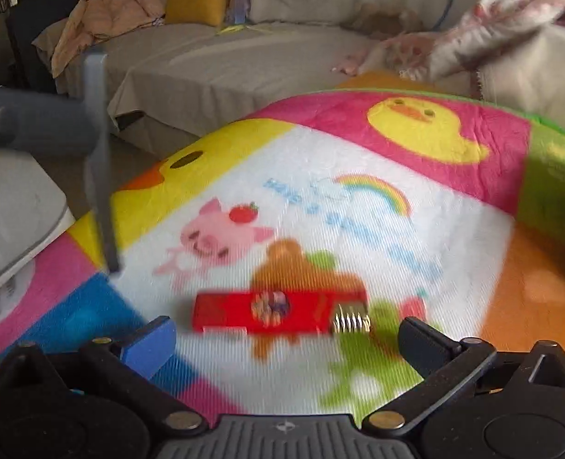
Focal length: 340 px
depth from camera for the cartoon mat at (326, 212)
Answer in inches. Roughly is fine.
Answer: Approximately 8 inches.
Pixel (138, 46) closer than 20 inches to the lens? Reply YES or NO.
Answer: NO.
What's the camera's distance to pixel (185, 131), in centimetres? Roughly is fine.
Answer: Approximately 93 centimetres.
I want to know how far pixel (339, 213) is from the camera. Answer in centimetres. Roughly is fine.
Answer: Approximately 21 centimetres.
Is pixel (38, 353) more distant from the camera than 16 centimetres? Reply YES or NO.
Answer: NO.
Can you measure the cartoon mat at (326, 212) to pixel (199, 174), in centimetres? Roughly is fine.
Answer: Approximately 10 centimetres.
